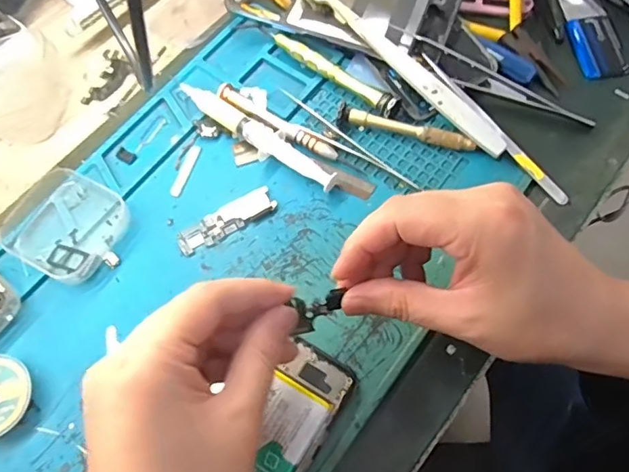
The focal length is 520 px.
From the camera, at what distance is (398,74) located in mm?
355

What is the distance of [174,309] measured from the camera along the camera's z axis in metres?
0.212

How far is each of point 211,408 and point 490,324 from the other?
0.125m

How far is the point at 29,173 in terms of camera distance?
36.9cm

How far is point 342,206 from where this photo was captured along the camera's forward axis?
1.106 feet

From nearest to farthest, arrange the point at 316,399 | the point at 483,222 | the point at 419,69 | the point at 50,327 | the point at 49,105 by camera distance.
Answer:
the point at 483,222
the point at 316,399
the point at 50,327
the point at 419,69
the point at 49,105

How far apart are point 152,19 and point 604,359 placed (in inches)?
15.37

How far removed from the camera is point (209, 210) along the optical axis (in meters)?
0.342

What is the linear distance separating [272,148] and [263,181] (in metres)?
0.023

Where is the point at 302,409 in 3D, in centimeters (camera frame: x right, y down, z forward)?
(-0.6, 9.4, 27.8)

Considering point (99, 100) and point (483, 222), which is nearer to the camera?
point (483, 222)

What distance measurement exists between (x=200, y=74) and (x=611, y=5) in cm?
30.8

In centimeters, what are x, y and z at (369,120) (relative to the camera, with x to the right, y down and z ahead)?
(3.7, -7.7, 35.1)

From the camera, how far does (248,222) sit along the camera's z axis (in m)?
0.336

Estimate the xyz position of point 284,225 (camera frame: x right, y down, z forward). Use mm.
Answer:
(-19, -7, 335)

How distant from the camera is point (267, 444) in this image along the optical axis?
0.271 meters

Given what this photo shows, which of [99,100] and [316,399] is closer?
[316,399]

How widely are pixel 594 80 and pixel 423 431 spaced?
0.270 metres

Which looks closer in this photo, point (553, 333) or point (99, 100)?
point (553, 333)

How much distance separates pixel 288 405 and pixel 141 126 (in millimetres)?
218

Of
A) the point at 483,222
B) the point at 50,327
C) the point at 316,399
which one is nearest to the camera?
the point at 483,222

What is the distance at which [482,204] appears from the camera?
0.716ft

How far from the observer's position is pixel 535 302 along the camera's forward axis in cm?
22.2
